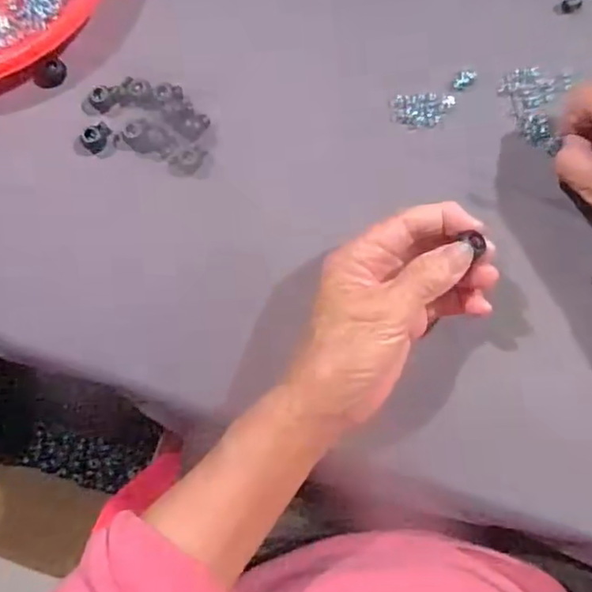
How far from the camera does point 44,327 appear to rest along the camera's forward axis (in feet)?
1.627

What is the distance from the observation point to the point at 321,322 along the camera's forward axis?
291 mm

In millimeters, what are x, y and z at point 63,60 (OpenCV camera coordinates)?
(-151, -154, 362)

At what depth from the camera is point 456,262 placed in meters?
0.291

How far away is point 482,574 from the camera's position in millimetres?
375

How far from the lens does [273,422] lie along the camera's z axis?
29.0cm

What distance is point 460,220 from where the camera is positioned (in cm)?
29.4

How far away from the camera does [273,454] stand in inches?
11.44

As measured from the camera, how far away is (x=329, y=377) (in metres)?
0.284

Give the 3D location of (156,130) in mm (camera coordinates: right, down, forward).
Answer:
(-88, -106, 354)

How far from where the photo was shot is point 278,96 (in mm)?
399

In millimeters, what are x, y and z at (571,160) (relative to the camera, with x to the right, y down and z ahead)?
(160, -80, 324)
